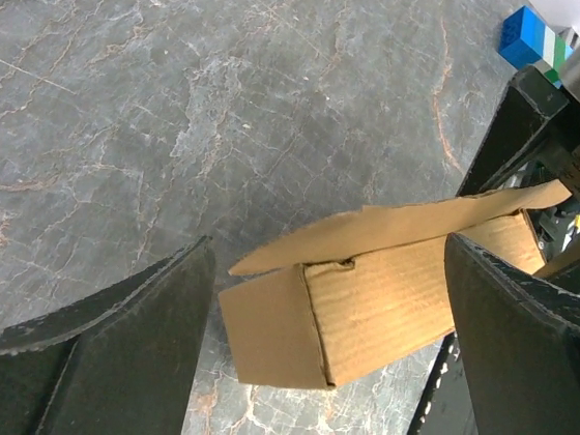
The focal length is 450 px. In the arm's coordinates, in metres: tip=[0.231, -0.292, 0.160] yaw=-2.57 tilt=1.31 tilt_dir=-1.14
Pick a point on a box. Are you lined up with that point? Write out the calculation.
Box: at (335, 315)
Going straight down, the gripper lands at: (261, 278)
Offset right in the image ~ 0.023 m
Offset up in the image ~ -0.017 m
Image right, in the arm's axes = (cos(yaw), sin(yaw)) = (cos(-2.57), sin(-2.57)) = (-0.841, -0.541)
Image up, in the arm's axes = (-sin(yaw), cos(yaw)) = (0.541, -0.841)
Move = offset right * image right + offset up * image up = 0.023 * (-0.841, -0.541) + (-0.017) * (0.541, -0.841) = (-0.029, 0.002) m
New position = tip + move = (0.231, -0.292) + (-0.029, 0.002) = (0.202, -0.290) m
Distance to move = sqrt((-0.029)**2 + 0.002**2) = 0.029 m
Lined up (within 0.02 m)? 0.029 >= 0.02, so no
